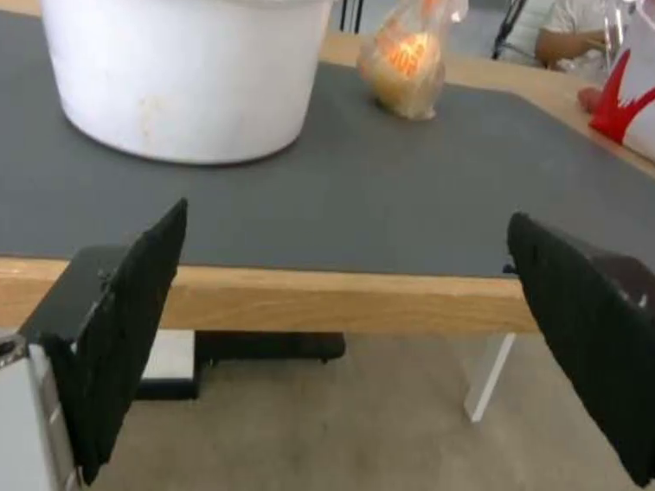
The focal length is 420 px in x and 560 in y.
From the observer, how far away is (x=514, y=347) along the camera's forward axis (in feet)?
5.367

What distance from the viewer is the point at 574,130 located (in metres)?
0.563

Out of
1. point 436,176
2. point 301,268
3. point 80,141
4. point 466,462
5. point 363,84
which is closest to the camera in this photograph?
point 301,268

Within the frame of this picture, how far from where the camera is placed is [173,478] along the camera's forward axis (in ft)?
3.376

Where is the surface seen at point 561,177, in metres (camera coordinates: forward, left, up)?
(0.423, -0.233, 0.051)

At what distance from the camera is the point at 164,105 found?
0.266m

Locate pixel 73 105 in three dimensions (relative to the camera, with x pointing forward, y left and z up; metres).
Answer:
(0.279, 0.175, 0.072)

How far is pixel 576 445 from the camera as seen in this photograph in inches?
53.31

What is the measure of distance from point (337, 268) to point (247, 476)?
94.3cm

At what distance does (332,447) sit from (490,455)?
0.473 metres

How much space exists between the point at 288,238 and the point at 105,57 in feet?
0.460

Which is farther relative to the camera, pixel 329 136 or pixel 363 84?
pixel 363 84

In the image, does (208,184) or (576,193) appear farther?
(576,193)

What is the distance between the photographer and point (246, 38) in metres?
0.261

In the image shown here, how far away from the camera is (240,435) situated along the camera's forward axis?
3.742 feet

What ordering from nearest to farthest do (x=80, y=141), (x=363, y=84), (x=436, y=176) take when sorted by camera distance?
(x=80, y=141), (x=436, y=176), (x=363, y=84)

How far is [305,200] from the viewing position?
0.300 m

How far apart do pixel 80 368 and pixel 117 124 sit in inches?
9.09

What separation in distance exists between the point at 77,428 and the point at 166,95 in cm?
21.6

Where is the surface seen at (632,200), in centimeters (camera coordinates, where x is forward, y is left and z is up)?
(40.6, -29.1, 3.2)

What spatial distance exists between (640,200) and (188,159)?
1.369 feet

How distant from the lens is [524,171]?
1.374 ft

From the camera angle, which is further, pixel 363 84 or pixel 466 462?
pixel 466 462
